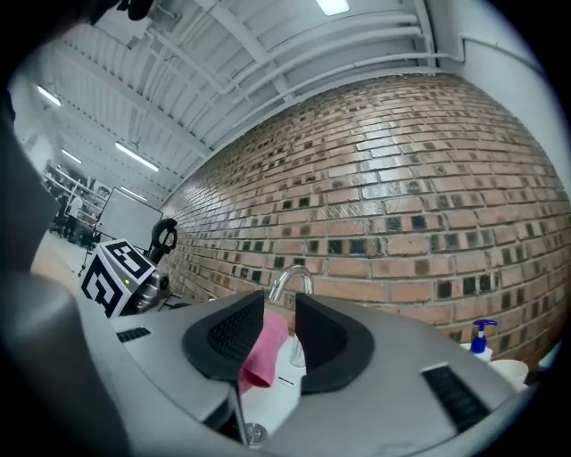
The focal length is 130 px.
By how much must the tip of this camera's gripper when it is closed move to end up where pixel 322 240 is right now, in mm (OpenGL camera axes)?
(137, 9, -321)

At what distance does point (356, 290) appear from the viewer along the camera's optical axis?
320 millimetres

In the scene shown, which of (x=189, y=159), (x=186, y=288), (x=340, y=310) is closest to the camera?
(x=340, y=310)

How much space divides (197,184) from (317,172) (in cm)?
160.5

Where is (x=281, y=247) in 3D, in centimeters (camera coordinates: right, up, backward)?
(-0.5, -7.7, -50.1)

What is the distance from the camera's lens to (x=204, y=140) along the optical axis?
6.080 feet

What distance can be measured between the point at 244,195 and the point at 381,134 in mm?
765

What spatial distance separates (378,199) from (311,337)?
0.442 metres

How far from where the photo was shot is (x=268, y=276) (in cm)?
48.4

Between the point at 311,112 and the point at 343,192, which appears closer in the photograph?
the point at 343,192

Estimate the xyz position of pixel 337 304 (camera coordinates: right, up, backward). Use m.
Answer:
(0.037, -0.053, -0.080)

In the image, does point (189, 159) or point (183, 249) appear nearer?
point (183, 249)

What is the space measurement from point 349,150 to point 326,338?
64.5cm

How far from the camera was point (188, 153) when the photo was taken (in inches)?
81.62

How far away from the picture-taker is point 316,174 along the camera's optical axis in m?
0.544

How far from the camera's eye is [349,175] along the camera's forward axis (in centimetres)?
45.9

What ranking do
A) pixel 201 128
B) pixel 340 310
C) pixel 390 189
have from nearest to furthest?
pixel 340 310
pixel 390 189
pixel 201 128

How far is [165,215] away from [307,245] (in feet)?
10.081

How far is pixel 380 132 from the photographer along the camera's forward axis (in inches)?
17.45

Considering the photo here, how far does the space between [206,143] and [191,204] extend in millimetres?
1354

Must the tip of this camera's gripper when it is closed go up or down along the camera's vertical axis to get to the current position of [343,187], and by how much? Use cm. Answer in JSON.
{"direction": "up", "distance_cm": 19.7}

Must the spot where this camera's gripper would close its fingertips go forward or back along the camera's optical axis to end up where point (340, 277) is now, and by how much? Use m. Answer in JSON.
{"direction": "forward", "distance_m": 0.250}

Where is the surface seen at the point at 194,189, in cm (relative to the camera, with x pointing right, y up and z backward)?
(-114.8, 48.7, -152.4)

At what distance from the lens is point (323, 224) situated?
1.465 ft

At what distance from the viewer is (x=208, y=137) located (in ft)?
5.926

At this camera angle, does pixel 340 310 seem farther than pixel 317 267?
No

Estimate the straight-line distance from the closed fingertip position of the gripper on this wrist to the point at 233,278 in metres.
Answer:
0.547
